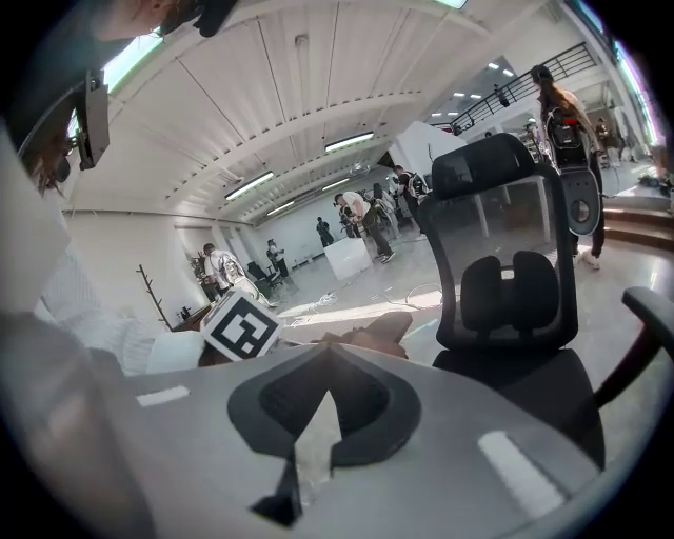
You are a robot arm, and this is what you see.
**Work out which of the spot at pixel 213,325 and the spot at pixel 225,173 is closer to the camera. Reply in plain English.**
Should be the spot at pixel 213,325.

**I'm checking: the spot at pixel 409,167 further than 2 m from the camera?**
yes

**Farther one, the spot at pixel 200,247 or the spot at pixel 414,258? Reply in plain English.**
The spot at pixel 200,247 is the more distant one.

**From the camera, how far is the spot at pixel 333,283? Reply in plain English.**
Maybe 3.17 m.

**Measure how far the spot at pixel 213,325 and the spot at pixel 390,294 are from each other. Reply in plain English.**
I'd say 1.94 m.

